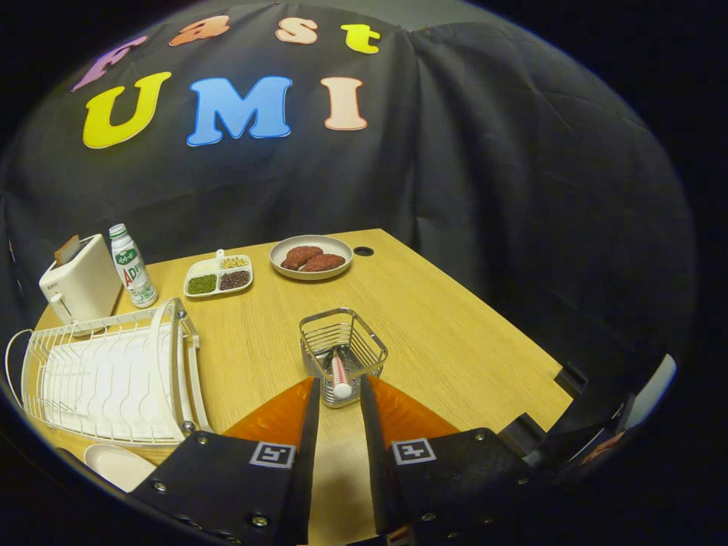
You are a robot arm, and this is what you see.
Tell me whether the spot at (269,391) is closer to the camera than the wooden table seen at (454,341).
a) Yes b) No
a
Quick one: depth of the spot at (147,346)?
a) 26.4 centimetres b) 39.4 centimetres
a
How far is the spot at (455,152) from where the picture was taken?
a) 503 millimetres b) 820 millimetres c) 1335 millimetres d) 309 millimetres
b
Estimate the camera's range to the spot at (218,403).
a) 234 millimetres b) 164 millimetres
a
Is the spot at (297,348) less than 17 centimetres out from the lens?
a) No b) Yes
a
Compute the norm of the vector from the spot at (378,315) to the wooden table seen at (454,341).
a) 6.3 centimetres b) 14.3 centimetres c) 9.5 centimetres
b
